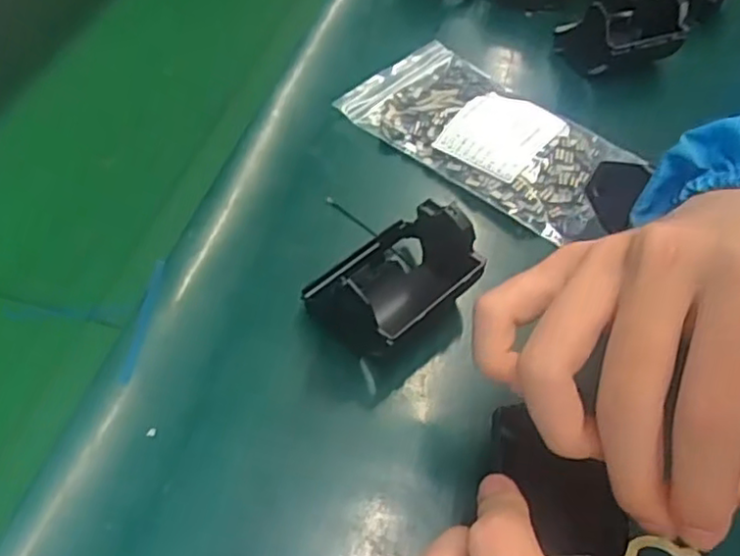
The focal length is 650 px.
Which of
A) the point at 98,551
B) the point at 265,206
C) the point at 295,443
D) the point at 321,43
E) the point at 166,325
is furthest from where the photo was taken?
the point at 321,43

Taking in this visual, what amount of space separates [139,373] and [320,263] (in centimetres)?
9.8

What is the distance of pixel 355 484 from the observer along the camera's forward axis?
247mm

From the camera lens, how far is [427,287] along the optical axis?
1.008ft

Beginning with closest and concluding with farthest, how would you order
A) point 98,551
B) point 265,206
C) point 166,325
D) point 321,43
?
1. point 98,551
2. point 166,325
3. point 265,206
4. point 321,43

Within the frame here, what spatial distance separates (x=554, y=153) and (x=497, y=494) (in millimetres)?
216

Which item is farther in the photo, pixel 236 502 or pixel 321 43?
pixel 321 43

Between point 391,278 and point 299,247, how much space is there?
0.160ft

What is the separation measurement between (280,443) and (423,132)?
0.201m

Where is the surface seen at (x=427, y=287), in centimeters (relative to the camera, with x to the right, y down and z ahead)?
(2.7, 0.5, 30.7)

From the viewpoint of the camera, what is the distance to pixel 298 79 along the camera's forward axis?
396mm

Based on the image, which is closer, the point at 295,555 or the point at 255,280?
the point at 295,555

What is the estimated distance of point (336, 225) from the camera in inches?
13.16

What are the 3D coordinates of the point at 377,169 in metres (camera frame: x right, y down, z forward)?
(0.004, -0.058, 0.363)

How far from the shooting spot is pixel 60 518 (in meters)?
0.222

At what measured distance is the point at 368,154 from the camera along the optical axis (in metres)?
0.371

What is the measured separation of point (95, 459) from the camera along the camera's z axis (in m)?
0.238

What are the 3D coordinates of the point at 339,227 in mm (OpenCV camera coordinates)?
(-15, -24, 333)

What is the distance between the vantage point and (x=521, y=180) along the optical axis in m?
0.349

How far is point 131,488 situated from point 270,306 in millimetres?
100

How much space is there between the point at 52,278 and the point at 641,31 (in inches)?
16.23

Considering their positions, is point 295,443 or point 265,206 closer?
point 295,443

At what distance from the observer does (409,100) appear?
0.394 meters
